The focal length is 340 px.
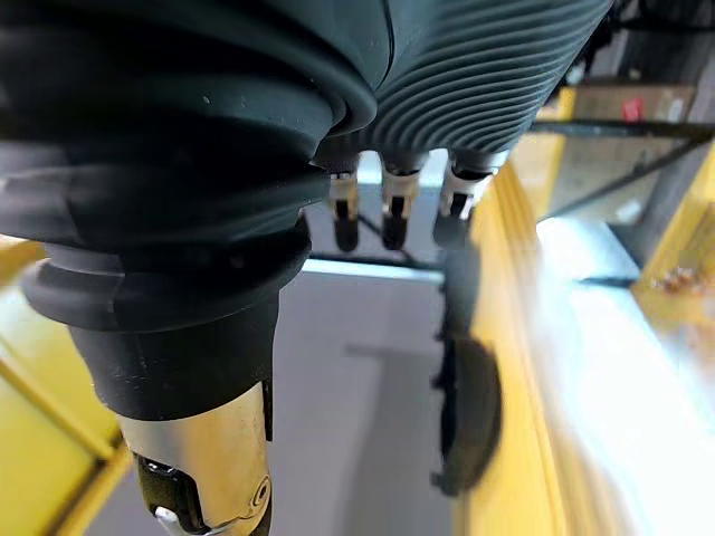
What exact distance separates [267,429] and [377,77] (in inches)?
3.64

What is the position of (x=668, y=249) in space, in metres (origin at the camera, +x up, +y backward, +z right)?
(0.077, -0.802, 0.759)

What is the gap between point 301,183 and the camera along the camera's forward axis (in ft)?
0.210

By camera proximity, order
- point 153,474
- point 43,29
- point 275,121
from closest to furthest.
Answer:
point 43,29 < point 275,121 < point 153,474

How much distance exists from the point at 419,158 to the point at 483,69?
4.1 cm

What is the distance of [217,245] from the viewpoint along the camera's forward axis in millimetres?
59

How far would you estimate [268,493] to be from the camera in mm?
100

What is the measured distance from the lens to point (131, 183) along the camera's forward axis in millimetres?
47

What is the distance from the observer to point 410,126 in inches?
3.63

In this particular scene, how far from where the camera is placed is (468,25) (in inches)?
2.56

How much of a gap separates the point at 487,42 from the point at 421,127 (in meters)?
0.026

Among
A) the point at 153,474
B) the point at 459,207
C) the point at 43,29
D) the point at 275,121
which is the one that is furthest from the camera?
the point at 459,207

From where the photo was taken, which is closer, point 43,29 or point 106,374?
point 43,29

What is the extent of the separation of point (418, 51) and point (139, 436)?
10.1cm

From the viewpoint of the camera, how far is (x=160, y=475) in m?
0.078

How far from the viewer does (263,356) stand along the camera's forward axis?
0.082m

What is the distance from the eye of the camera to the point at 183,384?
7.0 centimetres

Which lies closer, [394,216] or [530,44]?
[530,44]

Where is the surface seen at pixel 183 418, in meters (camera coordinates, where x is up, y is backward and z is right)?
(-0.030, -0.074, -0.036)

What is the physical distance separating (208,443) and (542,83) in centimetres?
11.8

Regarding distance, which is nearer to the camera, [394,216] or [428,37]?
[428,37]

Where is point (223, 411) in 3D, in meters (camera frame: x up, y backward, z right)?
(-0.031, -0.079, -0.030)

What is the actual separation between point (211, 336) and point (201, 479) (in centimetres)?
4.0
